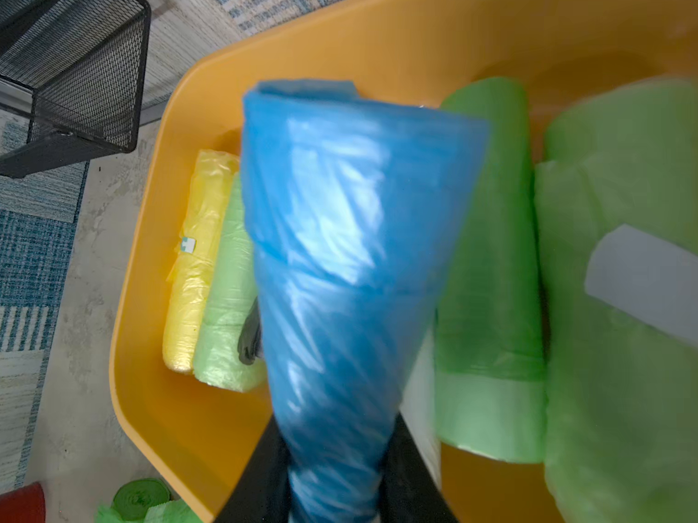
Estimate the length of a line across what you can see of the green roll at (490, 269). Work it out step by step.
Real size ≈ 14.7 cm
Edges: (490, 79), (490, 457)
Size in pixels = 457 − 79 = 378 px
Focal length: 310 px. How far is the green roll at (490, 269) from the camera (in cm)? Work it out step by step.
Depth = focal length × real size / size in pixels = 310 × 14.7 / 378 = 12.1 cm
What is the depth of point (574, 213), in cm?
11.0
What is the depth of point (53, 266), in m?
0.547
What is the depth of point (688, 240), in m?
0.094
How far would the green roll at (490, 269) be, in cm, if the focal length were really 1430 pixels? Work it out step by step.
Depth = focal length × real size / size in pixels = 1430 × 14.7 / 378 = 55.6 cm
